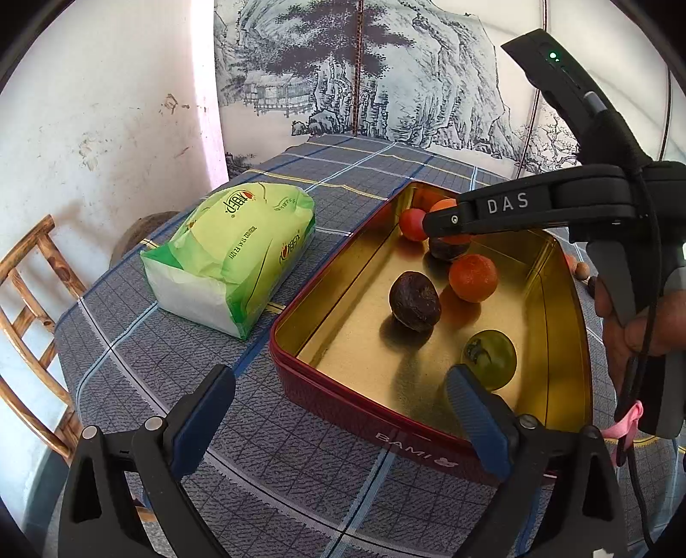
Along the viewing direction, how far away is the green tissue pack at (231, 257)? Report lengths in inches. Around 5.9 inches.
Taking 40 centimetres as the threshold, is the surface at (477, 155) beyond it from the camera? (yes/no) Yes
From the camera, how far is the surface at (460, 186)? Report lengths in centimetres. 40.0 centimetres.
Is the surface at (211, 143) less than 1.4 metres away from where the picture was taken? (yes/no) Yes
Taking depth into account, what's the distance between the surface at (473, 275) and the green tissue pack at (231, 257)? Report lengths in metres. It's about 0.171 metres.
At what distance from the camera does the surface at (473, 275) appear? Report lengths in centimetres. That's 18.4 centimetres.
